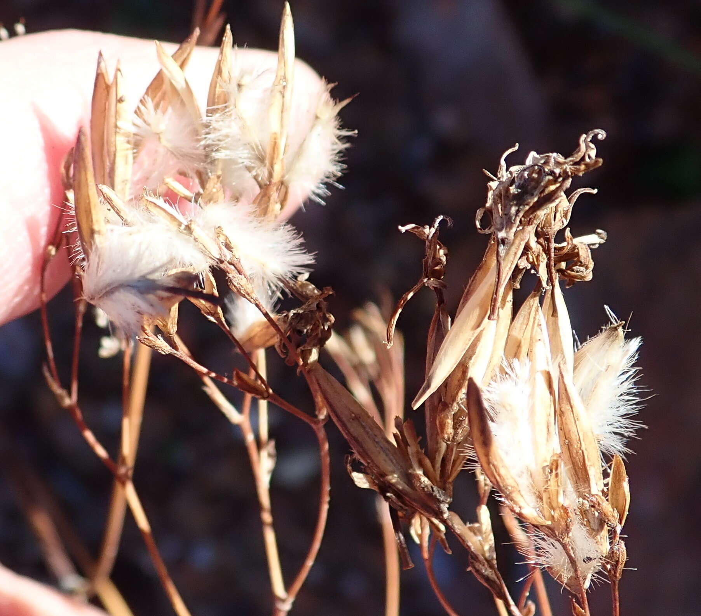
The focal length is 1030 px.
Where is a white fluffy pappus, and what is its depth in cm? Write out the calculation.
Pixel: (255, 134)
Edge pixels: (214, 113), (343, 167)
Size in pixels = √((343 − 214)² + (167 − 113)²) = 140 px
Real size ≈ 1.1 cm
Distance = focal length × real size ÷ size in pixels = 1030 × 1.1 ÷ 140 = 8.1 cm
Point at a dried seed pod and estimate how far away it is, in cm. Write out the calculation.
Pixel: (496, 458)
Edge pixels: (468, 381), (529, 523)
Size in pixels = √((529 − 468)² + (523 − 381)²) = 155 px
Real size ≈ 1.0 cm
Distance = focal length × real size ÷ size in pixels = 1030 × 1.0 ÷ 155 = 6.6 cm
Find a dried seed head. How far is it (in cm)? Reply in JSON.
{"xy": [609, 386], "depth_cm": 7.4}
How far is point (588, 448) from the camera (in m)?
0.069
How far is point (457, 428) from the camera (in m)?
0.072
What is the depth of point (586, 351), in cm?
7.5
